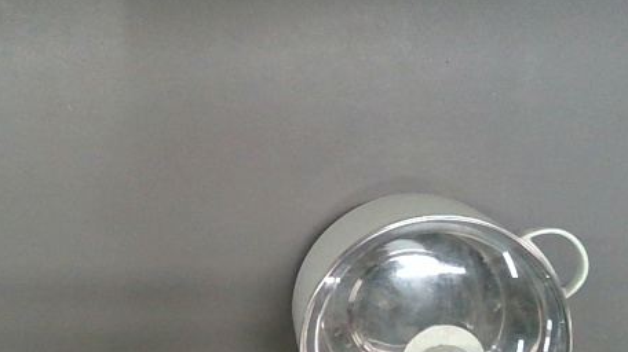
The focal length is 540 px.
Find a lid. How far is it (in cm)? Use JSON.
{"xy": [438, 351], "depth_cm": 42.8}
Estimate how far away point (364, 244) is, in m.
0.462
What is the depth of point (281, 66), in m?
0.562
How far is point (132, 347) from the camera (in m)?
0.637
